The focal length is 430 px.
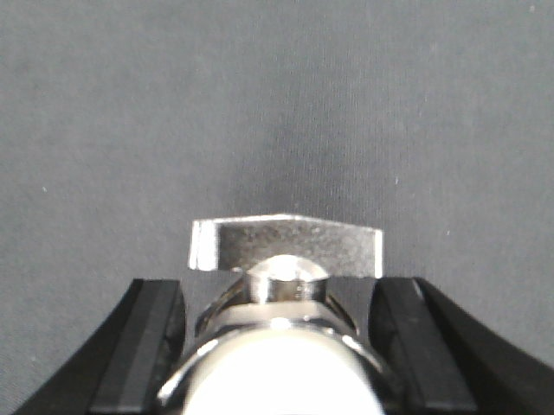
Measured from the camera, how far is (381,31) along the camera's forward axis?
37.7cm

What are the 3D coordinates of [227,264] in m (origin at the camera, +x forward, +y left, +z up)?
(0.111, 0.013, -0.018)

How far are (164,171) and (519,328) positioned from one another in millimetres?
274

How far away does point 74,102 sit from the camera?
367mm

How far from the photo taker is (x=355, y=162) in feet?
1.095

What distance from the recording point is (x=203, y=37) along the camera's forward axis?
1.255 feet

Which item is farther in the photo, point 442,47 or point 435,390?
point 442,47

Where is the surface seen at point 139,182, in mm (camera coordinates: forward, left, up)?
(332, 106, 8)

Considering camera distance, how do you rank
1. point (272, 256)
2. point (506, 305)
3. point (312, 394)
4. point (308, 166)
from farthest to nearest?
point (308, 166) > point (506, 305) > point (272, 256) > point (312, 394)

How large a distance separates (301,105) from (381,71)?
0.242ft

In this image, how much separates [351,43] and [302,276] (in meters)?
0.315

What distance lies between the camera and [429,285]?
10.5cm

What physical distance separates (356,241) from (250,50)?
11.70 inches

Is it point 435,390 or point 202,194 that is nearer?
point 435,390

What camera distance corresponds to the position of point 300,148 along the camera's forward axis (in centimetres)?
34.5

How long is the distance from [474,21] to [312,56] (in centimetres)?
14.6

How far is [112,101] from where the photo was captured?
14.34 inches

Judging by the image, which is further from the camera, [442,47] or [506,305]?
[442,47]

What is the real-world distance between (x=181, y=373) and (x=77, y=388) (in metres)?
0.020

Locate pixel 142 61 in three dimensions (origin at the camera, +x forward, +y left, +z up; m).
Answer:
(0.377, 0.117, 0.116)

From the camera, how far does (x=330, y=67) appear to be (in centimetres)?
37.0

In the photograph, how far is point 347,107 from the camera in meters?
0.354

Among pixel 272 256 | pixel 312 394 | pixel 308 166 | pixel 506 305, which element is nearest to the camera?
pixel 312 394
